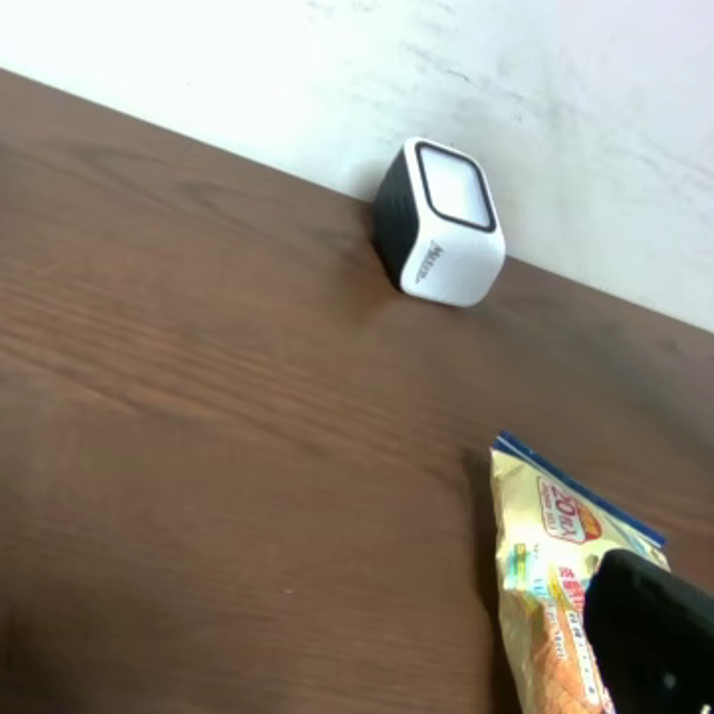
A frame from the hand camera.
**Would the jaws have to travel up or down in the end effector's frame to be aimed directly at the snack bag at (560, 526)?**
down

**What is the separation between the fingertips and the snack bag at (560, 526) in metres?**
roughly 0.272m

